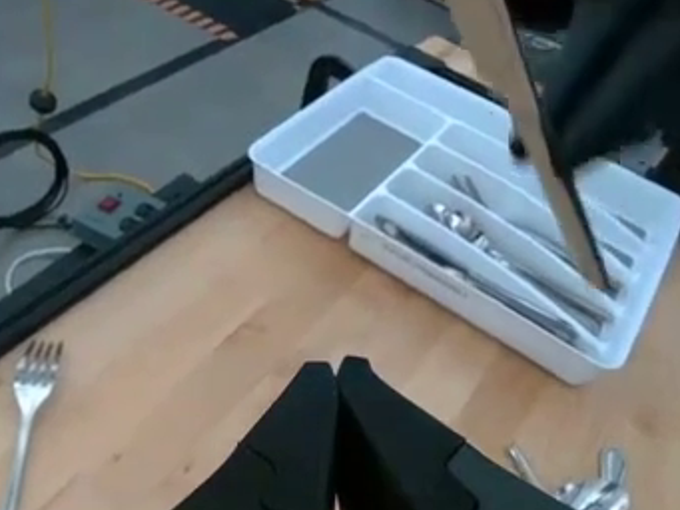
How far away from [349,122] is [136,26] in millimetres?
2067

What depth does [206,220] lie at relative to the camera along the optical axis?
0.62 meters

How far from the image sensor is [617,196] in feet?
2.50

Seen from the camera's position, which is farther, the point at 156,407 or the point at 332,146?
the point at 332,146

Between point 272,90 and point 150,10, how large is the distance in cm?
69.1

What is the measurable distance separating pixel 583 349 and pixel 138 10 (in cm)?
251.2

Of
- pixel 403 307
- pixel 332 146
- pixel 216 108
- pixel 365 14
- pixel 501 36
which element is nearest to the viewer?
pixel 501 36

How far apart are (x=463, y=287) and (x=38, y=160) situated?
1.62 metres

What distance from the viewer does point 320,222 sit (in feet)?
2.07

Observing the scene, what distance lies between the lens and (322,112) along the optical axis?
0.73 m

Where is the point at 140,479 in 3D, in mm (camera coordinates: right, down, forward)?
(-139, 156, 429)

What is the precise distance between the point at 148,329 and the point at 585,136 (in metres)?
0.39

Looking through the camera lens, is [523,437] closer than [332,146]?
Yes

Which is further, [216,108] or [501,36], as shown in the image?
[216,108]

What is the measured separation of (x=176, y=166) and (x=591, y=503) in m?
1.73

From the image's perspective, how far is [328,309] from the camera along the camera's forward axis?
578 mm

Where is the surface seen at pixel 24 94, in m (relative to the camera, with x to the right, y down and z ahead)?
(-1.053, -0.537, 2.083)

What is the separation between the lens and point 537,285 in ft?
2.09

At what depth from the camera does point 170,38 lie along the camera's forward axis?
8.244ft

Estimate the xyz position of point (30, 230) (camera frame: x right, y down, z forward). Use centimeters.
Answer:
(-83.6, -6.8, 167.4)

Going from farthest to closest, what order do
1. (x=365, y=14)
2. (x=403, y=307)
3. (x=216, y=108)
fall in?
(x=365, y=14), (x=216, y=108), (x=403, y=307)

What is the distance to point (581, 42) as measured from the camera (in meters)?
0.23

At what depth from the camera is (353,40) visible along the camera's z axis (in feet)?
9.17
